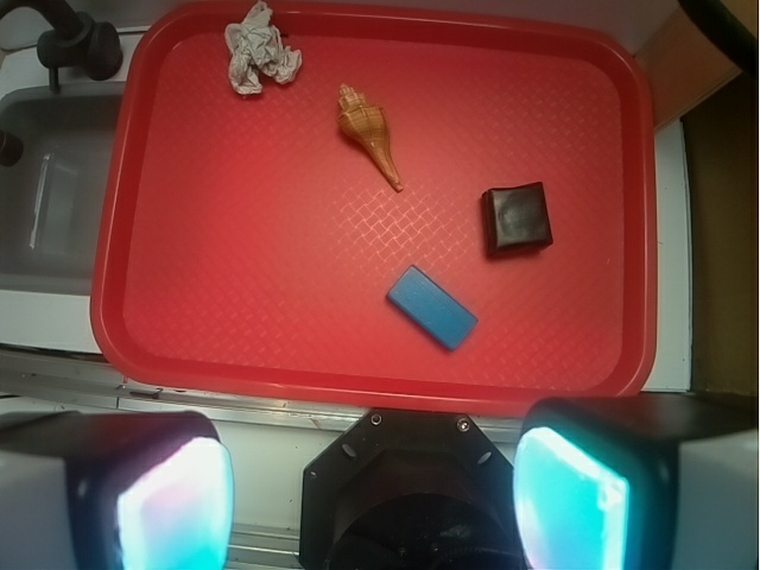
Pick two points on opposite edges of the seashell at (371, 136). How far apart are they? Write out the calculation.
Actual size ≈ 2.6 cm
Opposite edges: (360, 147), (386, 123)
Size in the image = √((386 − 360)² + (147 − 123)²) = 35 px
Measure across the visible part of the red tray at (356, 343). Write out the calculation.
Actual size ≈ 41.8 cm
Opposite edges: (109, 184), (655, 231)
Size in the image = √((655 − 109)² + (231 − 184)²) = 548 px
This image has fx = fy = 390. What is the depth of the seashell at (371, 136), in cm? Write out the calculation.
Depth = focal length × actual size / size in the image = 390 × 2.6 / 35 = 29.0 cm
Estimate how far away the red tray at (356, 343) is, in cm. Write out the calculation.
Depth = focal length × actual size / size in the image = 390 × 41.8 / 548 = 29.7 cm
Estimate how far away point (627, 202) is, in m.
0.297
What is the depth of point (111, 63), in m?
0.306
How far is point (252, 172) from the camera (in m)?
0.304
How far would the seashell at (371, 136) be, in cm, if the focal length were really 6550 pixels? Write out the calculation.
Depth = focal length × actual size / size in the image = 6550 × 2.6 / 35 = 486.6 cm
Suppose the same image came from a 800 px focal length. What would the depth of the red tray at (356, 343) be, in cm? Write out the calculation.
Depth = focal length × actual size / size in the image = 800 × 41.8 / 548 = 61.0 cm
